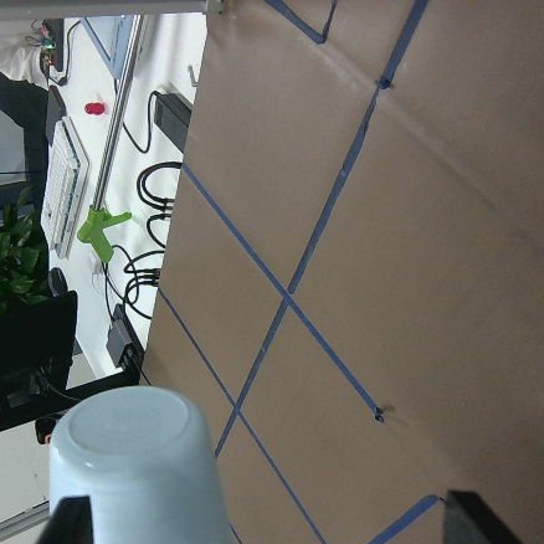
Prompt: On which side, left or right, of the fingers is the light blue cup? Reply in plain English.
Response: I'd say left.

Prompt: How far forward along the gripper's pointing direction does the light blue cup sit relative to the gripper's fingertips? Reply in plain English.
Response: It's 0.035 m.

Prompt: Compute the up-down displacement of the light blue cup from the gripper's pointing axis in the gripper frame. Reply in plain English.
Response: That's 0.003 m up, gripper frame.

